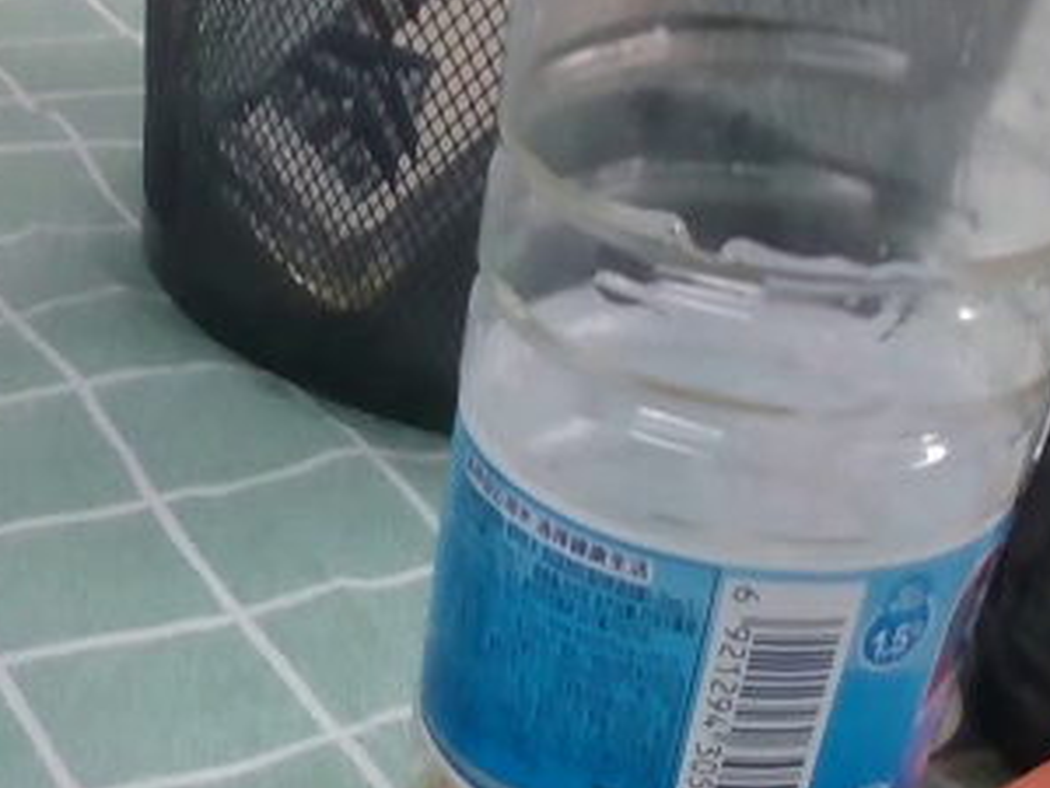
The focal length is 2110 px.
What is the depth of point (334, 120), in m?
0.427
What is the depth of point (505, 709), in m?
0.240
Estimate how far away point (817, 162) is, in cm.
20.0
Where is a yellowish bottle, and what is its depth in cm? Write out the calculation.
Location: (712, 516)
Endpoints: (451, 434), (1007, 527)
Apparent span = √((1007 - 451)² + (527 - 434)²) = 564 px
Actual span ≈ 6.0 cm
Distance from the camera = focal length · actual span / apparent span = 2110 · 6.0 / 564 = 22.4 cm
